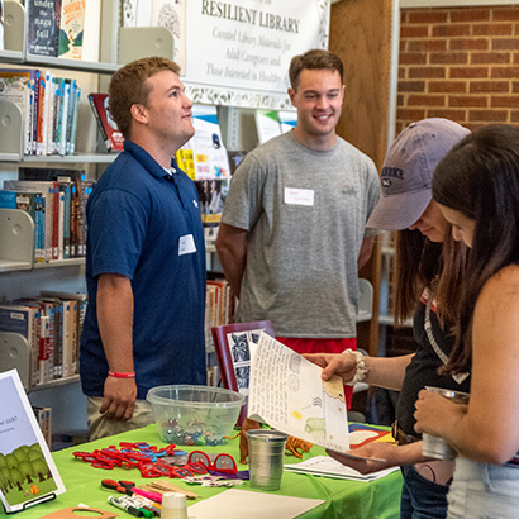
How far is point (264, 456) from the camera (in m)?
2.012
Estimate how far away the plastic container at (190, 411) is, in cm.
230.9
